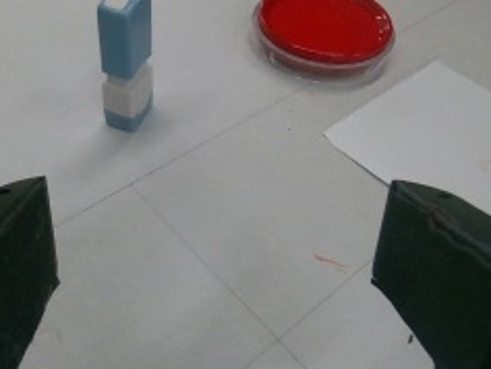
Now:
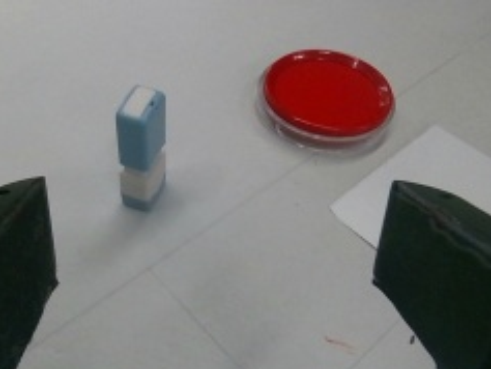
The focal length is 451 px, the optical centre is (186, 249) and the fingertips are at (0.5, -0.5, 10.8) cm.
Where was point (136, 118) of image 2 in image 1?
[119, 11]
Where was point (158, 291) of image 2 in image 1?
[140, 206]
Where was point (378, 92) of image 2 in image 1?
[377, 21]
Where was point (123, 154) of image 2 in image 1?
[105, 59]
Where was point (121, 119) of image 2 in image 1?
[102, 13]
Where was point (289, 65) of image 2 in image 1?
out of view
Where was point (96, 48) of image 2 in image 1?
out of view
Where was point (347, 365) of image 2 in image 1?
[336, 283]
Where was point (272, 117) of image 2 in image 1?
[266, 44]
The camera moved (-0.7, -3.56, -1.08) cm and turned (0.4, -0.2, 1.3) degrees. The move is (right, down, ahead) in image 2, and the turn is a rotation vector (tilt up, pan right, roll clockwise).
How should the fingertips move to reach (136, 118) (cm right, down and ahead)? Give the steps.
In image 1: (119, 11)
Lens distortion: small
With the camera's turn undone = (119, 11) rotated by (-0.4, 0.2, -1.3) degrees = (116, 17)
Shift in y = 17 − 118 = -101 px
Pixels from centre = 17 − 249 = -232 px
Depth = (focal length × move down − pixels from centre × move ahead) / shift = (451 × (-3.56) − (-232) × (-1.08)) / (-101) = (-1605.56 − 250.56) / (-101) = -1856.12 / (-101) = 18.4 cm
Right of the camera = (x − centre x) × depth / focal length = (136 − 186) × 18.4 / 451 = -2.0 cm
Down from the camera = (y − centre y) × depth / focal length = (118 − 249) × 18.4 / 451 = -5.3 cm
From the fingertips = (right, down, depth) − fingertips = (-2.0, -5.3, 18.4) − (0.5, -0.5, 10.8) = (-2.5, -4.8, 7.6) cm
Between the fingers? no
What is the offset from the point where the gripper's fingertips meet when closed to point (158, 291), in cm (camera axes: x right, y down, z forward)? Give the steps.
In image 1: (140, 206)
Lens distortion: small
With the camera's turn undone = (140, 206) rotated by (-0.4, 0.2, -1.3) degrees = (141, 210)
Shift in y = 210 − 291 = -81 px
Pixels from centre = 210 − 249 = -39 px
Depth = (focal length × move down − pixels from centre × move ahead) / shift = (451 × (-3.56) − (-39) × (-1.08)) / (-81) = (-1605.56 − 42.12) / (-81) = -1647.68 / (-81) = 20.3 cm
Right of the camera = (x − centre x) × depth / focal length = (158 − 186) × 20.3 / 451 = -1.3 cm
Down from the camera = (y − centre y) × depth / focal length = (291 − 249) × 20.3 / 451 = 1.9 cm
From the fingertips = (right, down, depth) − fingertips = (-1.3, 1.9, 20.3) − (0.5, -0.5, 10.8) = (-1.8, 2.4, 9.5) cm
Between the fingers? no
